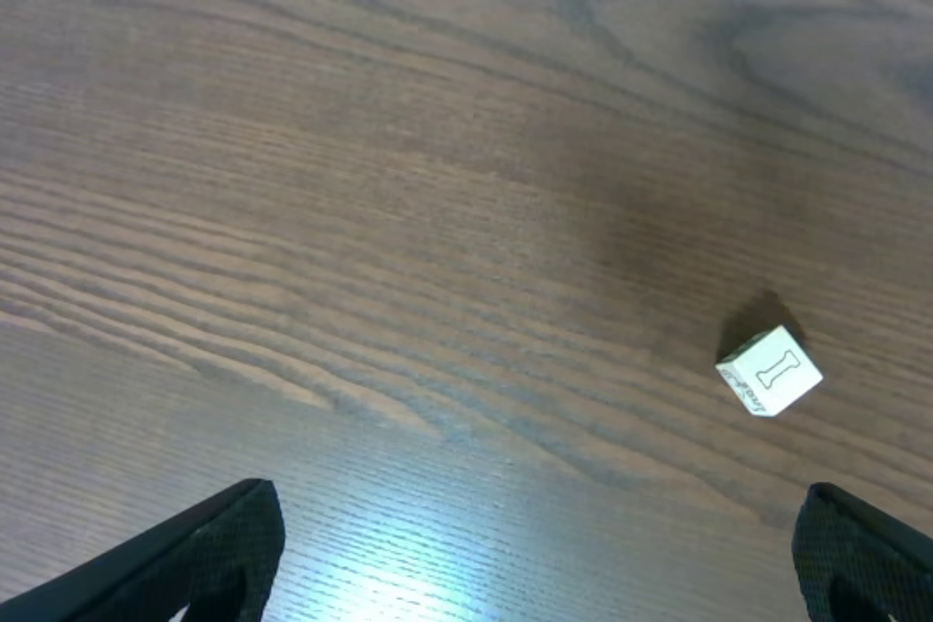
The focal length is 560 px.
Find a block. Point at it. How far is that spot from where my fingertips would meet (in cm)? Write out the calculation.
Where the fingertips would meet: at (527, 509), depth ≈ 9.5 cm
Block: at (767, 370), depth ≈ 25.3 cm
Ahead = object depth − fingertip depth = 25.3 − 9.5 = 15.8 cm
Right of the fingertips ≈ 10.7 cm
Down from the fingertips ≈ -0.7 cm
Distance = √(ahead² + right² + down²) = √(15.8² + 10.7² + (-0.7)²) = 19.1 cm
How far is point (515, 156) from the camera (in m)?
0.306
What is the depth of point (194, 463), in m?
0.286
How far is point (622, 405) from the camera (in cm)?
28.3
